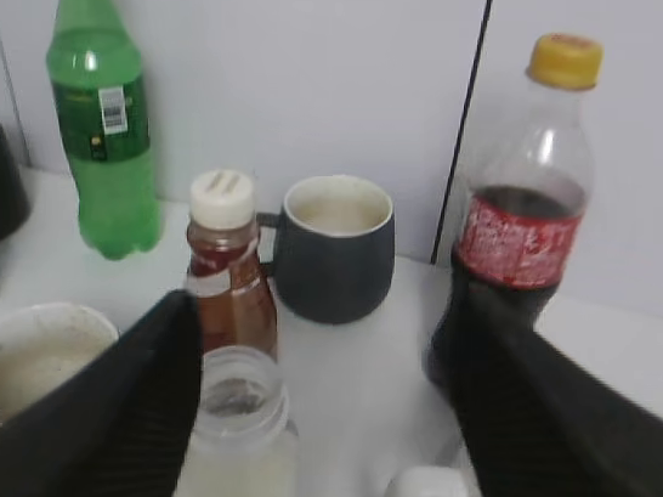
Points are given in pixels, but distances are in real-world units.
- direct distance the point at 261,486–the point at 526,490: 0.155 meters.
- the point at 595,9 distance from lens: 0.347 meters.
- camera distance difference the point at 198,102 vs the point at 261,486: 0.252 meters.
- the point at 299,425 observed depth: 0.362 meters.
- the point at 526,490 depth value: 0.087 meters.
